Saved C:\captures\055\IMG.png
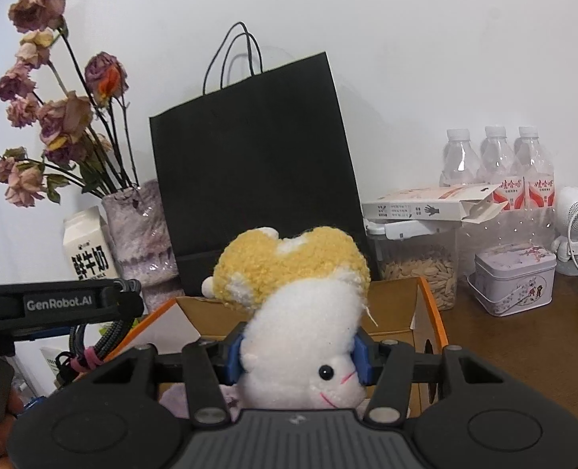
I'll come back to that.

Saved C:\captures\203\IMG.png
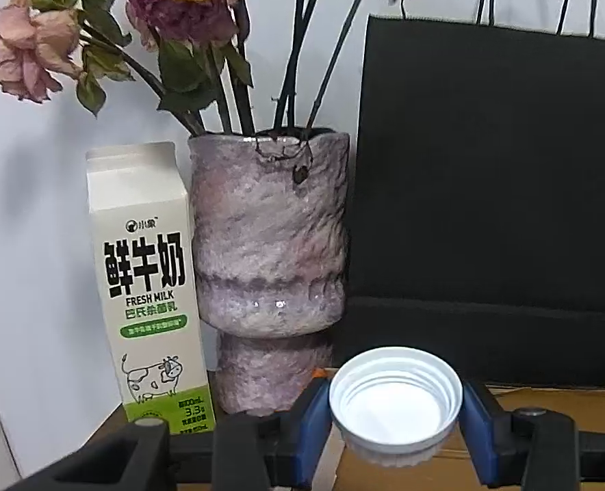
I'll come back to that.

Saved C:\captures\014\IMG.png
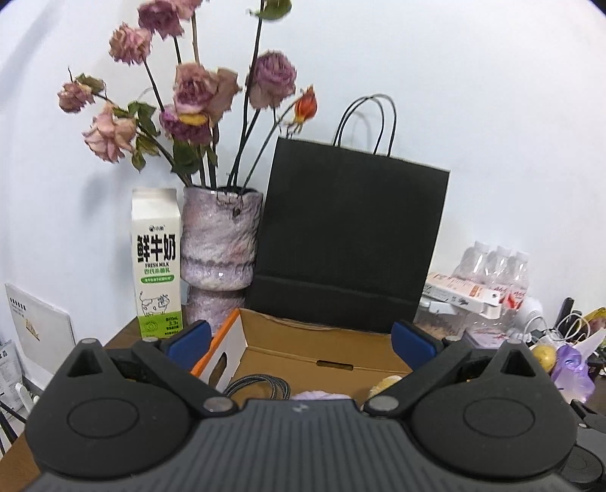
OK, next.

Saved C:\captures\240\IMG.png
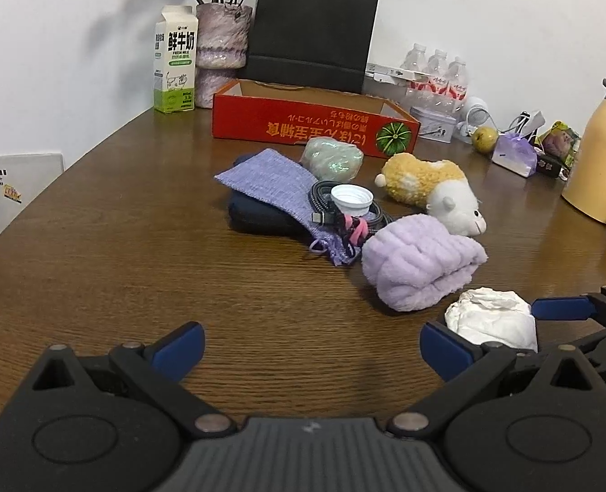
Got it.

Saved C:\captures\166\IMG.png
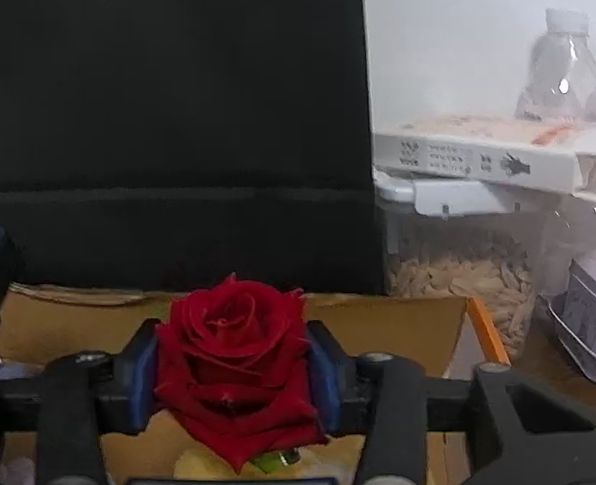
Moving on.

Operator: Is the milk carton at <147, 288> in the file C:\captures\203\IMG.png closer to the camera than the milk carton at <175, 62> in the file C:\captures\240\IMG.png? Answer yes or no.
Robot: Yes
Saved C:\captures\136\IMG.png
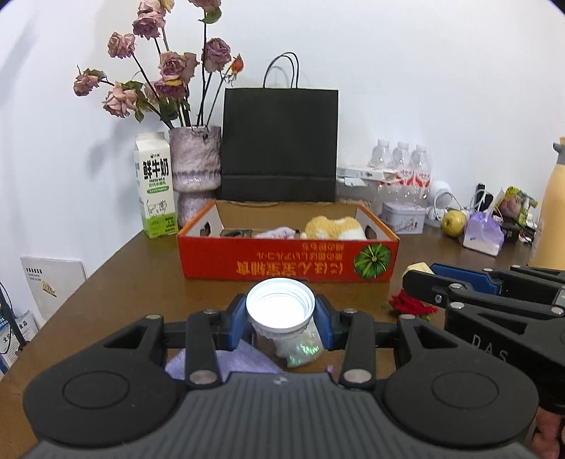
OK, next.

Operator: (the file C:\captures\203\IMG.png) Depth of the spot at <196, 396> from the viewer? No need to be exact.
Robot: About 15 in
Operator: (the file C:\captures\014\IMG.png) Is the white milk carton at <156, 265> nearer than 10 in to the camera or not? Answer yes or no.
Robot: No
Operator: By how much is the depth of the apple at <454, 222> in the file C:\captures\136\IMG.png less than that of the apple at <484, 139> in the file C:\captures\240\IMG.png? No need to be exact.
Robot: 6 in
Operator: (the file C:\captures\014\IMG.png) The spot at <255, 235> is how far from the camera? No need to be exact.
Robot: About 16 in
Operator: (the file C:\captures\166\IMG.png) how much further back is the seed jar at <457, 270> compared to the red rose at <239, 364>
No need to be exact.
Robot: About 8 in
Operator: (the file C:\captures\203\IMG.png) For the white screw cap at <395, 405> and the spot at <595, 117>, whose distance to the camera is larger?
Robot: The spot at <595, 117>
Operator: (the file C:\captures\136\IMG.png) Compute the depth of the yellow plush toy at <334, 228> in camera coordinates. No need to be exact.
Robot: About 17 in
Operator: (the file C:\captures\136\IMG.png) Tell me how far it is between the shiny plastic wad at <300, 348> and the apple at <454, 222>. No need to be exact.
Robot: About 22 in
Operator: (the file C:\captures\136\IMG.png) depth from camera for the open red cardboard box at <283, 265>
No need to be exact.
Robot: About 15 in
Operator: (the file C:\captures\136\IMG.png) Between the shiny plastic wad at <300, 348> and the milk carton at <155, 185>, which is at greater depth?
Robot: The milk carton
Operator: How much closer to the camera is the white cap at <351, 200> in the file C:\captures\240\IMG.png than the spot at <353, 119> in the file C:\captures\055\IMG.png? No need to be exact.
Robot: 3 in
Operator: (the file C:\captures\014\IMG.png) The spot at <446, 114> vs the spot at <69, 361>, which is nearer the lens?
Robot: The spot at <69, 361>
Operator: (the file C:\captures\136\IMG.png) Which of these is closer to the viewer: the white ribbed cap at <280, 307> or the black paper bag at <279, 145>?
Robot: The white ribbed cap
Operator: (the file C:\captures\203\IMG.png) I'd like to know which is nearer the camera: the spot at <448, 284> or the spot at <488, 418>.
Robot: The spot at <488, 418>
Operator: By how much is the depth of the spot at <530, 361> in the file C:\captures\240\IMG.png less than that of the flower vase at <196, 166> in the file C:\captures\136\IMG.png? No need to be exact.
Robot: 18 in
